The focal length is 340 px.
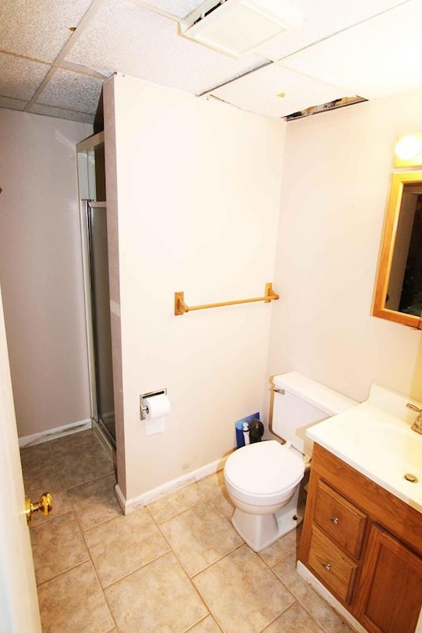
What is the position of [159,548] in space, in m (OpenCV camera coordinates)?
(-0.28, 1.28, 1.92)

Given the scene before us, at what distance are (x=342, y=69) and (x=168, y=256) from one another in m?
1.16

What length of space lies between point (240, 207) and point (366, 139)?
764mm

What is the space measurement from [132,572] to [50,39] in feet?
7.87

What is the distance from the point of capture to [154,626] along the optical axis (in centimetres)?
156

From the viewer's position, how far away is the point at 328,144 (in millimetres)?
1845

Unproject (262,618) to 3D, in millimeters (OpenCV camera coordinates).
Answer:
(239, 1382, 1595)

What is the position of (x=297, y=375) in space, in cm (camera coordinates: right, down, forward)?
(57, 38, 219)

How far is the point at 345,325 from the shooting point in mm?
1896

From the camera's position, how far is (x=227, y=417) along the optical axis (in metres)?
2.45

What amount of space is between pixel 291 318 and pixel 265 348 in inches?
13.7

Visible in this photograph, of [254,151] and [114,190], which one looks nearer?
[114,190]

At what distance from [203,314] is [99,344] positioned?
3.35 ft

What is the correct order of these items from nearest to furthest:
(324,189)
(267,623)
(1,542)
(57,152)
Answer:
(1,542) → (267,623) → (324,189) → (57,152)

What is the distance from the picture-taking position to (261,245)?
2220 mm

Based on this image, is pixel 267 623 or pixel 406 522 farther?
pixel 267 623

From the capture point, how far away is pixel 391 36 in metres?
1.04

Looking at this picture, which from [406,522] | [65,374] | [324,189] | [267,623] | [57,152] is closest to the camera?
[406,522]

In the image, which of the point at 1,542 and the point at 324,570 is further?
the point at 324,570

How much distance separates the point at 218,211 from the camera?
1.98m

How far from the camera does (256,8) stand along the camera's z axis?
89 centimetres

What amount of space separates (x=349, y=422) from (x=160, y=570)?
124 centimetres

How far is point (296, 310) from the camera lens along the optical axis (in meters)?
2.20
